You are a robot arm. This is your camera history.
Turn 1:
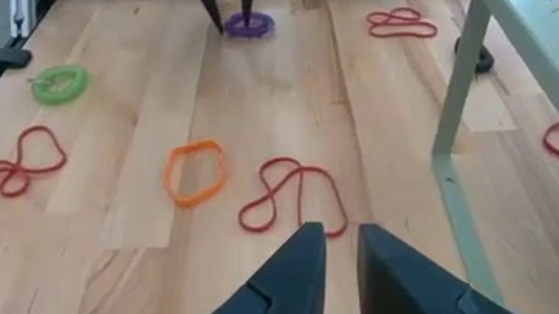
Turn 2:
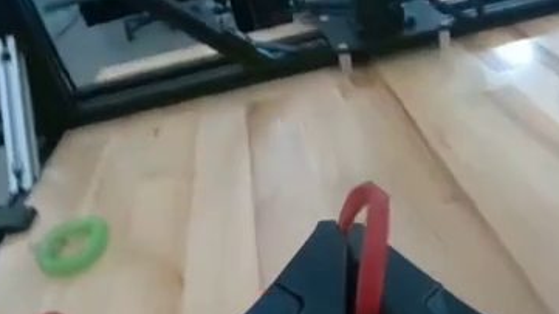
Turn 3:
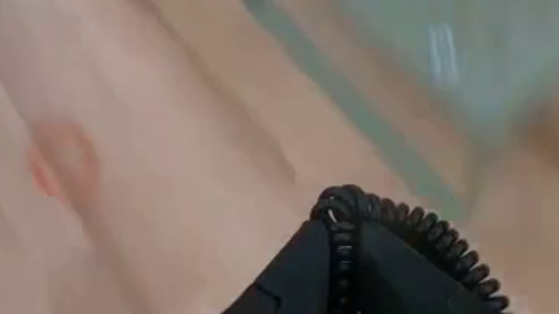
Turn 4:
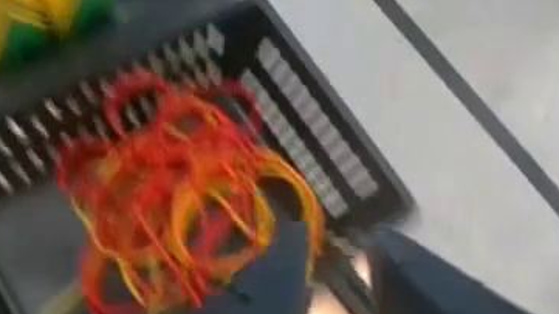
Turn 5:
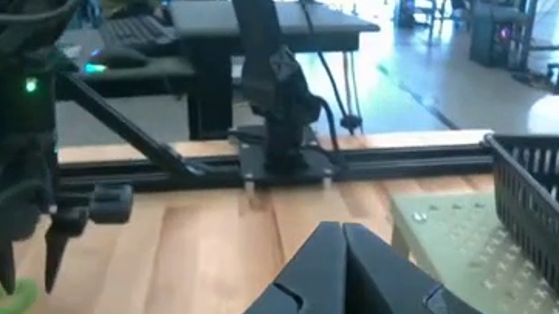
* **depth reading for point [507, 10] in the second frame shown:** 53 centimetres.
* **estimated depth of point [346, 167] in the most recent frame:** 72 centimetres.
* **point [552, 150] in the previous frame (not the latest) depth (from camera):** 160 centimetres.
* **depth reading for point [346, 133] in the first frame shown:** 41 centimetres.
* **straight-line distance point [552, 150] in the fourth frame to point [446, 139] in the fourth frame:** 40 centimetres.
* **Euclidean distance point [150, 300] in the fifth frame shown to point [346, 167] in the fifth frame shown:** 34 centimetres.
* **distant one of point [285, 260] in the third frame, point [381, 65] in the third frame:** Point [381, 65] in the third frame.
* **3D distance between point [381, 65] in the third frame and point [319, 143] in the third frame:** 7 centimetres.
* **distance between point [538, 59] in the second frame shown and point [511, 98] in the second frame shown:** 8 centimetres.
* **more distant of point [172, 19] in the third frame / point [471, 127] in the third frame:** Point [172, 19] in the third frame.
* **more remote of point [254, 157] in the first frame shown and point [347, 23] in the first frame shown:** Point [347, 23] in the first frame shown.
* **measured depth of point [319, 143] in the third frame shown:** 32 centimetres.
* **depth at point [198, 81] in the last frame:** 110 centimetres.
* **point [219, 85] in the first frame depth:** 47 centimetres.
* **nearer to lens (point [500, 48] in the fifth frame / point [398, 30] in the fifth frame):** Point [500, 48] in the fifth frame.
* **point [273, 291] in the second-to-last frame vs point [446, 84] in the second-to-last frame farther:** Point [446, 84] in the second-to-last frame.
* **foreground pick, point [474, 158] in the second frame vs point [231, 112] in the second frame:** Point [474, 158] in the second frame.
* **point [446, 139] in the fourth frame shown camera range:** 151 centimetres.
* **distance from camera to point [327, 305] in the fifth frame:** 7 centimetres.
